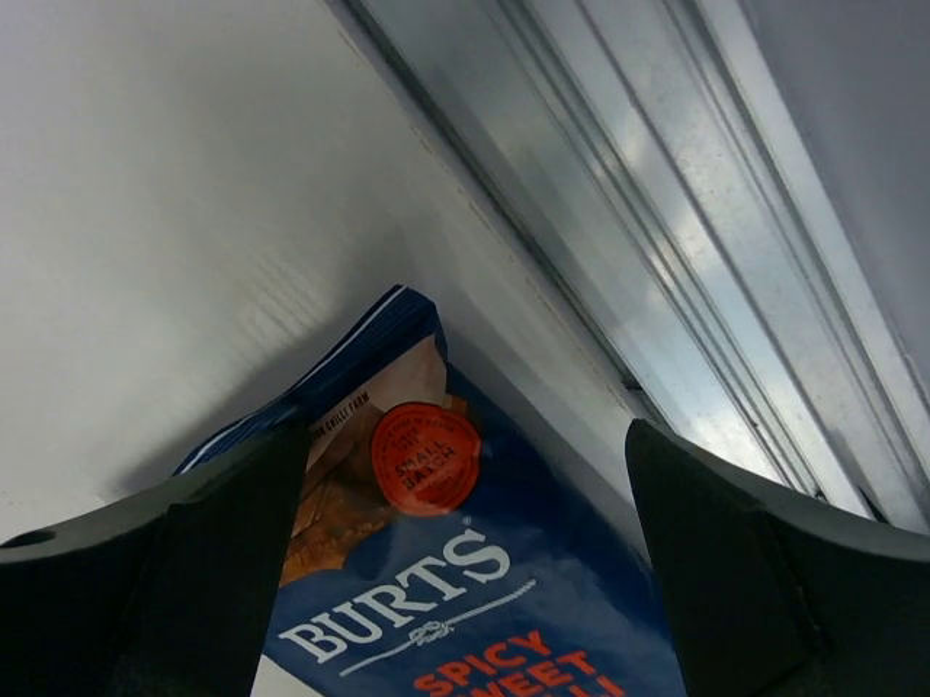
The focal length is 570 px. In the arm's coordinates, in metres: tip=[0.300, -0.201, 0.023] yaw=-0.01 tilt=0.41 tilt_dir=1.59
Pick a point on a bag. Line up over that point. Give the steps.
Bag: at (451, 569)
Going straight down, the gripper lands at: (463, 428)
Error right in the image ≈ -0.004 m
Error up in the image ≈ -0.037 m
Image right, in the arm's axes = (cos(yaw), sin(yaw)) = (cos(-0.01), sin(-0.01)) = (1.000, -0.010)
Image up, in the arm's axes = (-sin(yaw), cos(yaw)) = (0.010, 1.000)
Move = error right × image right + error up × image up = -0.004 × (1.000, -0.010) + (-0.037) × (0.010, 1.000) = (-0.004, -0.037) m
New position = tip + move = (0.300, -0.201) + (-0.004, -0.037) = (0.296, -0.238) m
Length of the move = √((-0.004)² + (-0.037)²) = 0.037 m
Already lined up (within 0.02 m)? 0.037 ≥ 0.02, so no
